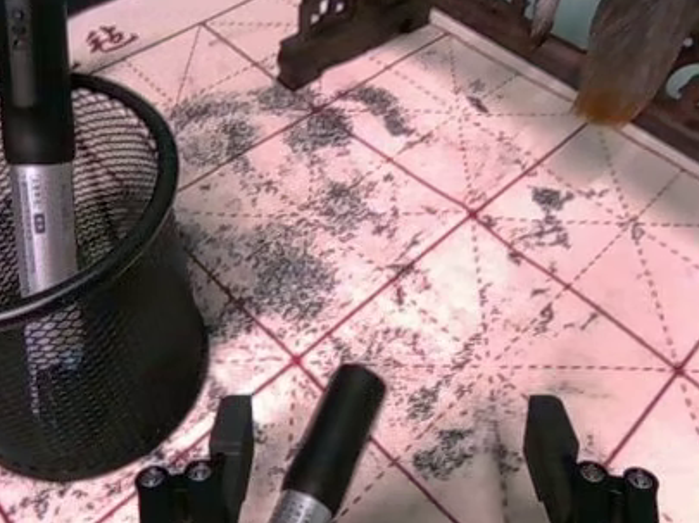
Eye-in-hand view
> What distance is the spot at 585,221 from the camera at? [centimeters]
29.2 cm from the camera.
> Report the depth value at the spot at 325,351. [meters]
It's 0.251 m away.
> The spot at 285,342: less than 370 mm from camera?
Yes
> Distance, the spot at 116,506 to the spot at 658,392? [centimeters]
About 18.7 cm, straight-line.
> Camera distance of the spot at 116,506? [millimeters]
About 217 mm from the camera.
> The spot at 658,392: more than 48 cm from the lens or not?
No
